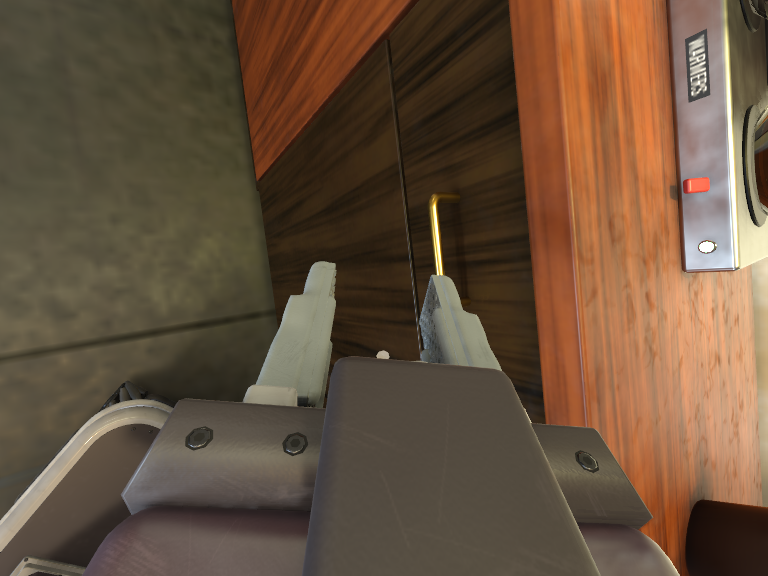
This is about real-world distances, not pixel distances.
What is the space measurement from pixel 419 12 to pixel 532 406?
1.504 feet

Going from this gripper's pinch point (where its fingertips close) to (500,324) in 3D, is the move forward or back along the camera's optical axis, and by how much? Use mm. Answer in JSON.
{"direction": "forward", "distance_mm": 189}

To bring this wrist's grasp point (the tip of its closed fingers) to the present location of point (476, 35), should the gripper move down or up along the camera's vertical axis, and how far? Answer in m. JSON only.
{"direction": "up", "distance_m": 0.254}

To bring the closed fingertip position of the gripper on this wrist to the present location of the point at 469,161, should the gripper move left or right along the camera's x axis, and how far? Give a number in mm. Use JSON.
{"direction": "right", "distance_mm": 94}

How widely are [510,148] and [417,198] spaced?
14.0 centimetres

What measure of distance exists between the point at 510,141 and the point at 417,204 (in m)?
0.144

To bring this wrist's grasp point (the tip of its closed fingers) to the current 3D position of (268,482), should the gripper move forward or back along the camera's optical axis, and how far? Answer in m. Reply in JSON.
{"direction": "back", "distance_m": 0.101}

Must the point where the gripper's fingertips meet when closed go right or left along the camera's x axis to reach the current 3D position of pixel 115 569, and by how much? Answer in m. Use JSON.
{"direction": "left", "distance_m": 0.034}

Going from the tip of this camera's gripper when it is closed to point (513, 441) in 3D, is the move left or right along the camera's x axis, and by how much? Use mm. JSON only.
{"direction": "right", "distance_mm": 20}

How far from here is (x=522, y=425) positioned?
4.8 cm

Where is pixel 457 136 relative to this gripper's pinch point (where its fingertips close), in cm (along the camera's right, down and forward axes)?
(8.3, -17.0, 20.4)

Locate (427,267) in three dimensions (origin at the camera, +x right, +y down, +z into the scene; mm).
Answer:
(57, -27, 430)

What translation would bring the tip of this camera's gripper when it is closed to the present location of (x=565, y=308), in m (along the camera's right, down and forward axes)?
(0.151, 0.014, 0.111)

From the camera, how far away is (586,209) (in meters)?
0.267

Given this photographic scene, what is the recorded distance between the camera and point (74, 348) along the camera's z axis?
86.5cm

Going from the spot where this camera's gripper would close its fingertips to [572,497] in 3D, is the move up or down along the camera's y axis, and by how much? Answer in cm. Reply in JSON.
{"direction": "down", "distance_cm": 3.7}

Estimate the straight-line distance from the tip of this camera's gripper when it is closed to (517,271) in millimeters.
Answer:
213

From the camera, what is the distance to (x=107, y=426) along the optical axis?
713mm

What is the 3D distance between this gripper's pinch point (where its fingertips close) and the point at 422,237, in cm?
28.6

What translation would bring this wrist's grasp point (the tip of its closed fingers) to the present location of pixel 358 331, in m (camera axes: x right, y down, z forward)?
(-0.046, 0.078, 0.451)
